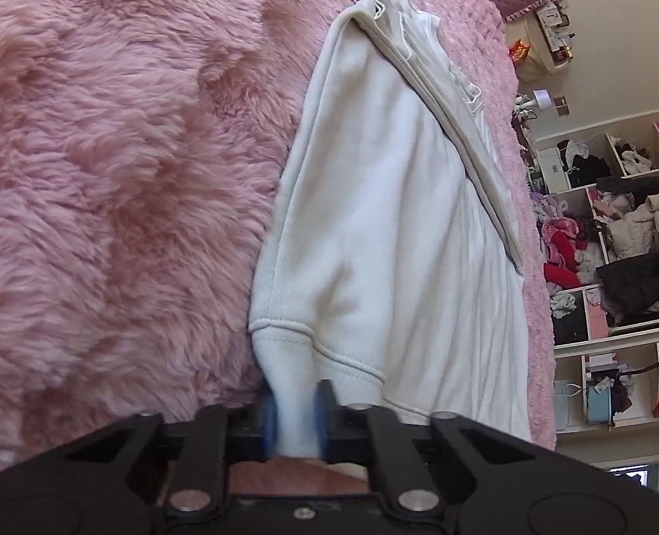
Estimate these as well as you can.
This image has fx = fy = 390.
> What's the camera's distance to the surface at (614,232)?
Estimated at 78.7 in.
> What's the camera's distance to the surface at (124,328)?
Estimated at 3.7 in.
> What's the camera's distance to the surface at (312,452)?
Estimated at 4.7 in.
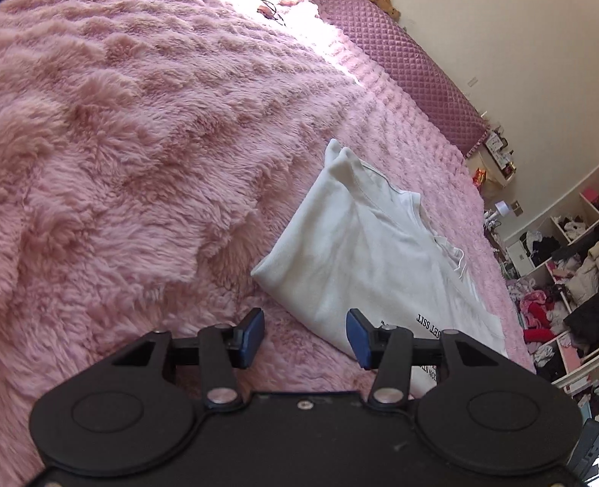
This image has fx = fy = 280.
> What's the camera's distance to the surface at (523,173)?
Estimated at 78.2 in.
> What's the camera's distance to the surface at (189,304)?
Estimated at 4.8 in.
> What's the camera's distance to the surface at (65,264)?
Estimated at 3.4 in.
